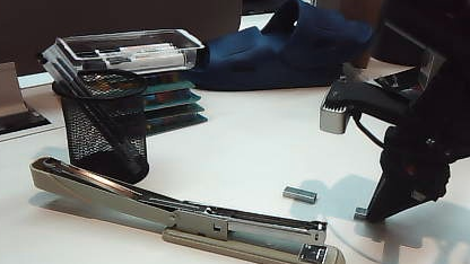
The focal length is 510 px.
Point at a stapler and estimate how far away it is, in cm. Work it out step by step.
Position in the image: (287, 244)
Endpoints: (34, 182), (341, 254)
Size in the image = √((341 - 34)² + (254 - 182)²) = 315 px
True size ≈ 28.8 cm
Depth = focal length · true size / size in the image = 510 · 28.8 / 315 = 46.6 cm
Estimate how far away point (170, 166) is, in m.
0.575
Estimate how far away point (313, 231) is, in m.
0.420
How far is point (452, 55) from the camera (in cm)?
38.1
